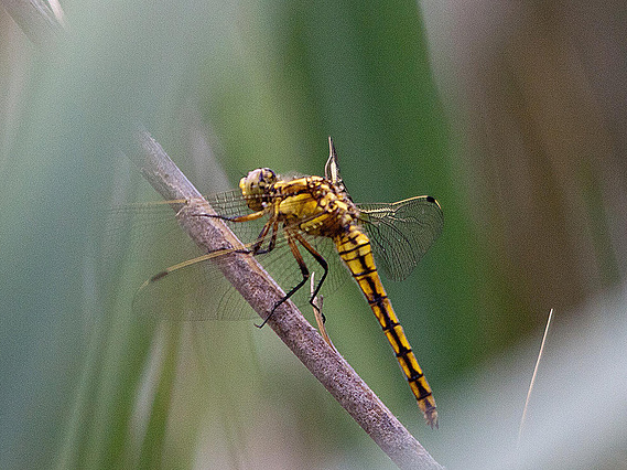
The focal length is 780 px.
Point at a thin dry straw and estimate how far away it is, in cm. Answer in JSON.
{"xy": [533, 377], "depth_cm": 11.3}
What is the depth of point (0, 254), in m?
0.07
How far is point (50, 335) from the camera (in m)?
0.08
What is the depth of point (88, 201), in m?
0.08
